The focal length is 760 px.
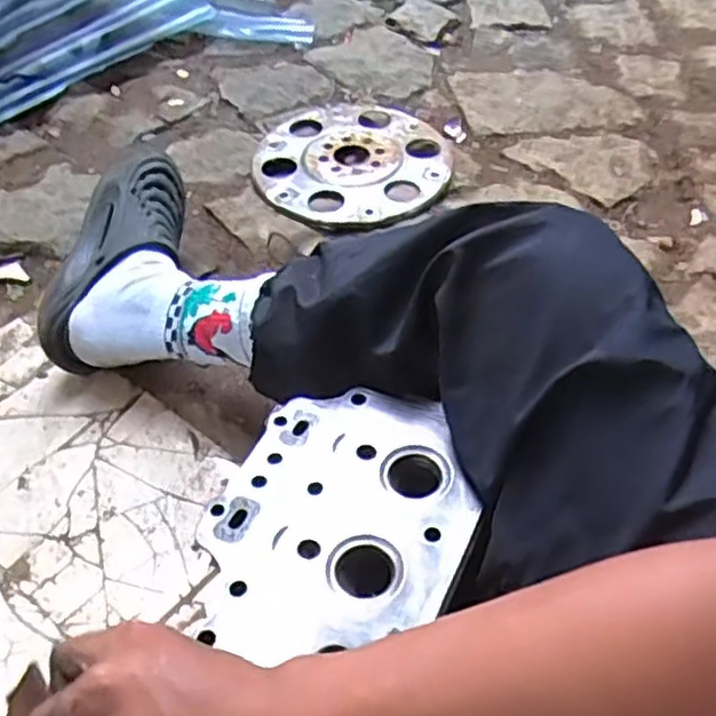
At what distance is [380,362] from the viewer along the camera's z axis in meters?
0.578

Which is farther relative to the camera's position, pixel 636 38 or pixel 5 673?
pixel 636 38

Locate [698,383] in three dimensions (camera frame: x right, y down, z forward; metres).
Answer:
(0.202, 0.016, 0.456)

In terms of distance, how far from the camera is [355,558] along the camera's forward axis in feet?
1.641

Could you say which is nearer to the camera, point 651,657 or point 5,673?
point 651,657

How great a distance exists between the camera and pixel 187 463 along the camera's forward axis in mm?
719

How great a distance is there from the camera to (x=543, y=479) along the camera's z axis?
0.473 meters

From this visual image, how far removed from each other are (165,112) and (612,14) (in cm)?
86.2

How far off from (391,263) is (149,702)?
0.335m

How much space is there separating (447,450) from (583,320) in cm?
13.7

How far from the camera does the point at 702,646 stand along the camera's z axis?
12.79 inches

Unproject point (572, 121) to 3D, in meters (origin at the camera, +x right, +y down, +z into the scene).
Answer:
(0.316, -0.348, 1.134)

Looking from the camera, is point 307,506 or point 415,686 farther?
point 307,506

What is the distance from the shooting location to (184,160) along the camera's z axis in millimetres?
1054

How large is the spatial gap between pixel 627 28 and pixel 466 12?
29.0 centimetres

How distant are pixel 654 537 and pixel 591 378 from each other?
0.327 feet

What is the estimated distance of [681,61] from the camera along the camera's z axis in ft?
4.345

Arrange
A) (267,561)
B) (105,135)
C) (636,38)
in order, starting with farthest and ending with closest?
(636,38)
(105,135)
(267,561)

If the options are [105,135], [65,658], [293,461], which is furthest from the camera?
[105,135]

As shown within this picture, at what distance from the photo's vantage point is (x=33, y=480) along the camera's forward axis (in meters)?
0.703

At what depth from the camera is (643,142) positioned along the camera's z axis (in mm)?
1119

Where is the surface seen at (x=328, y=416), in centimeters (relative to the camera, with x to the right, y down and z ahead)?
(-2.2, 4.5, 58.2)

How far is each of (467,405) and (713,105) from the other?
950 millimetres
